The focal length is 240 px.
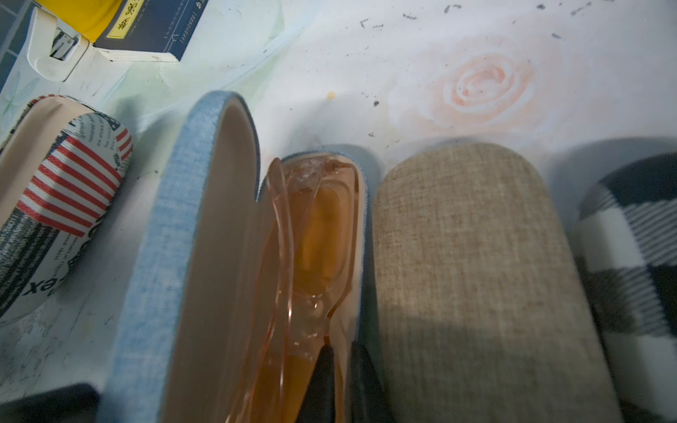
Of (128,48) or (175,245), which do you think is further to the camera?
(128,48)

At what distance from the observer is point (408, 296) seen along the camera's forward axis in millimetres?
81

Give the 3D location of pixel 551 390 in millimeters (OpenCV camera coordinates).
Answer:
(56, 43, 63)

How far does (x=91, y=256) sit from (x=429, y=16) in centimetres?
30.9

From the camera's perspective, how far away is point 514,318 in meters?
0.069

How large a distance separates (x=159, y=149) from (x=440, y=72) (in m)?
0.225

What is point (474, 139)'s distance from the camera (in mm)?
122

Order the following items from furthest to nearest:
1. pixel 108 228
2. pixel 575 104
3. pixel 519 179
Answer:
pixel 108 228
pixel 575 104
pixel 519 179

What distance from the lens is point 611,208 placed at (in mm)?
70

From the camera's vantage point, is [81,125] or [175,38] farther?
[175,38]

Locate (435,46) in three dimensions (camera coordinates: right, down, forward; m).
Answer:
(0.058, -0.096, 0.143)

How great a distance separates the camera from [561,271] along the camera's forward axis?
70 millimetres

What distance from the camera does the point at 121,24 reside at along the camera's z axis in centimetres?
25.6

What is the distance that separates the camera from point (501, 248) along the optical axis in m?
0.075

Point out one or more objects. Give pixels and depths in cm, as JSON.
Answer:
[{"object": "open flag-print case", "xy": [66, 205], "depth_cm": 15.6}, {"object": "tan case", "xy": [476, 274], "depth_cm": 7.6}]

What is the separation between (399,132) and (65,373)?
0.935 ft

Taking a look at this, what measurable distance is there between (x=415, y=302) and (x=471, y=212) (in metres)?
0.035

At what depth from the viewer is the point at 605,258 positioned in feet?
0.223
